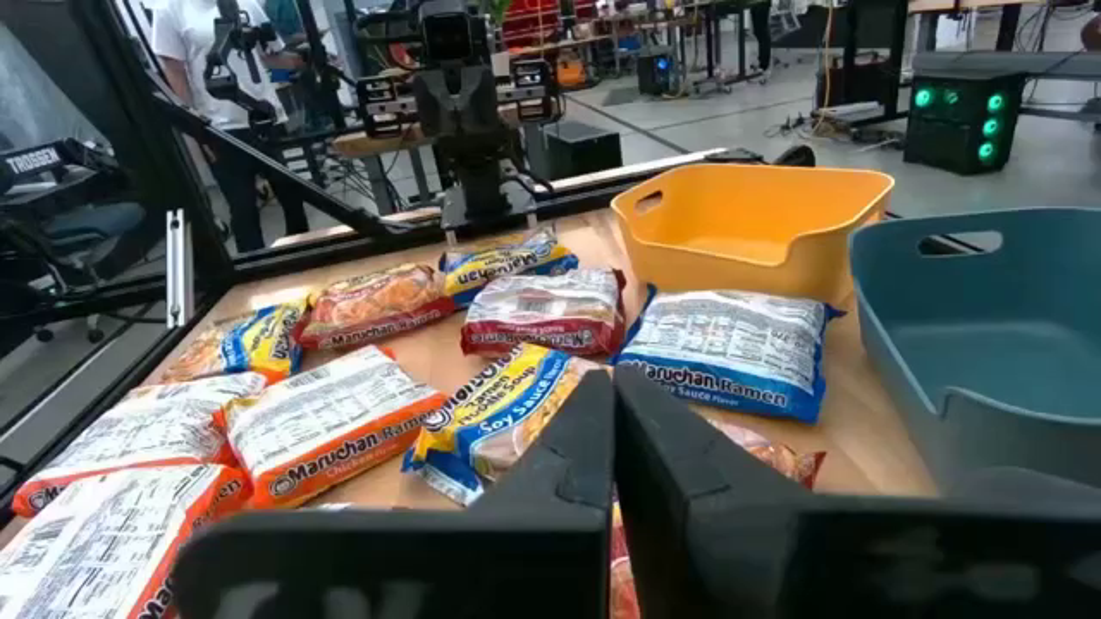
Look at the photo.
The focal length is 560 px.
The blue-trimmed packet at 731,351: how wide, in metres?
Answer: 0.123 metres
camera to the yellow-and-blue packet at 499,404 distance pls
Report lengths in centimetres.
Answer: 34.0 centimetres
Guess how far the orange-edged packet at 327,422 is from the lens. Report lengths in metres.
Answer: 0.346 metres
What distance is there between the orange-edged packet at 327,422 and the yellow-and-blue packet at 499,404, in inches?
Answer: 4.3 inches
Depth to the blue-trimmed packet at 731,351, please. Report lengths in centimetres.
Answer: 34.7 centimetres
